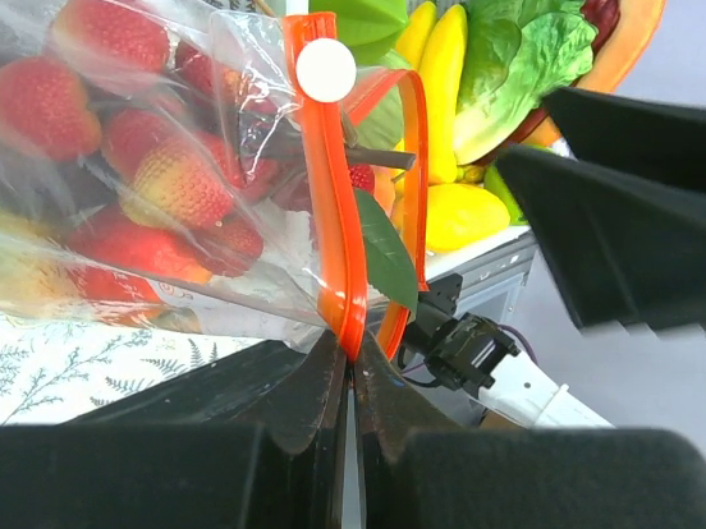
The z-distance from the camera to point (470, 55) is 40.6 centimeters.
In this image, the depth of point (32, 394) is roughly 36.8 centimeters.
Straight-line distance, point (585, 105) to point (470, 55): 19.8 centimeters.
Measured from the camera, point (585, 105) is 23.3 centimeters away.
